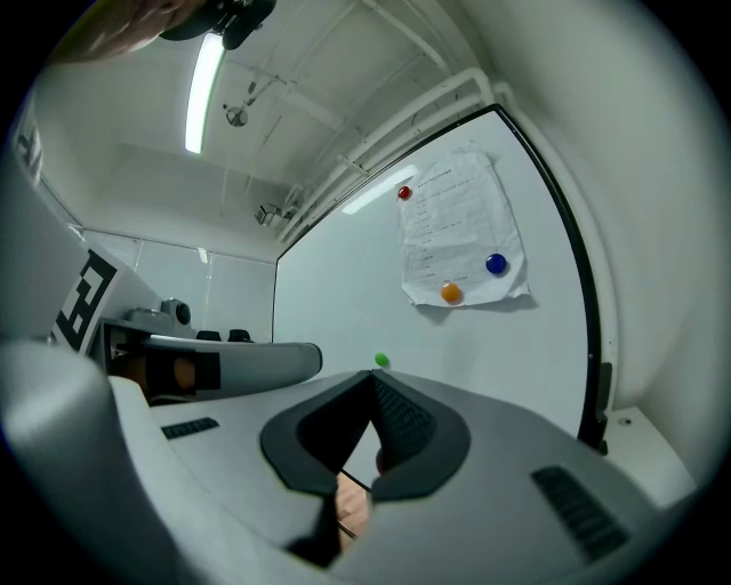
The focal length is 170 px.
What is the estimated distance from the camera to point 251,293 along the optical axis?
2.421 meters

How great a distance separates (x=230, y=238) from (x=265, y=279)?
2.941 ft

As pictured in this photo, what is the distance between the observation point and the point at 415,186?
13.19 inches

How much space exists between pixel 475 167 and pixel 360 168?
5.293ft

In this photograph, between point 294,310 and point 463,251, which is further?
point 294,310

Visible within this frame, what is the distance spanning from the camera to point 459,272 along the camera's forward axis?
0.845 ft

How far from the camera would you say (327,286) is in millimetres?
527

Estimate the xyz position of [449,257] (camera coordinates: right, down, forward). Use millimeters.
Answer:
(136, -55, 272)

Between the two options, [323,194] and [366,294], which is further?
[323,194]

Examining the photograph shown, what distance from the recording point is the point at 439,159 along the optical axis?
0.297 m

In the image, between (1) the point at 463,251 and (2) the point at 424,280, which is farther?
(2) the point at 424,280

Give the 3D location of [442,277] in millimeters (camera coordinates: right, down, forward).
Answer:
(125, -23, 278)

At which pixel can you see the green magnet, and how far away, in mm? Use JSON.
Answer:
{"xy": [380, 359], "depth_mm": 339}

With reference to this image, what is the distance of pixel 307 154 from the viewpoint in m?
2.028

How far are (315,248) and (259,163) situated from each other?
2.711 m

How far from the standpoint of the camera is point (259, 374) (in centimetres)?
8.0

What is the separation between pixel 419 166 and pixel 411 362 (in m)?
0.415

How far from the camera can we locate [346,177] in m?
1.649
